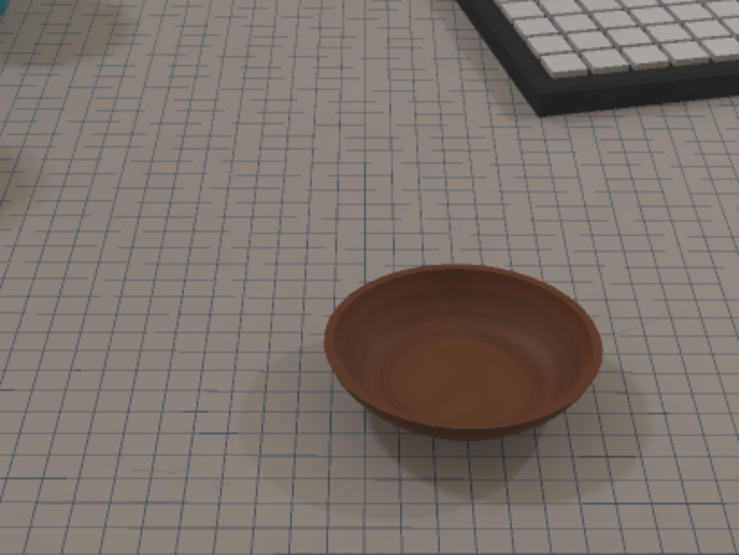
Prompt: Less than 110 cm between the lens and the bowl at (462, 350)? Yes or no?
Response: Yes.

Prompt: What's the straight distance from the spot at (505, 289) over to the bowl at (462, 350)?
Response: ~2.7 cm.

Prompt: From the camera, how far is the spot at (581, 224)?
Response: ~58.9 cm.

Prompt: I'd like to know the distance between the spot at (581, 224) and the spot at (561, 309).
Response: ~8.6 cm.

Prompt: Is the spot at (561, 309) more than 30 cm from where the picture was taken? Yes or no?
Response: Yes.

Prompt: Please tell me the depth of the spot at (489, 341) as seen from the camera.
Response: ~51.7 cm.

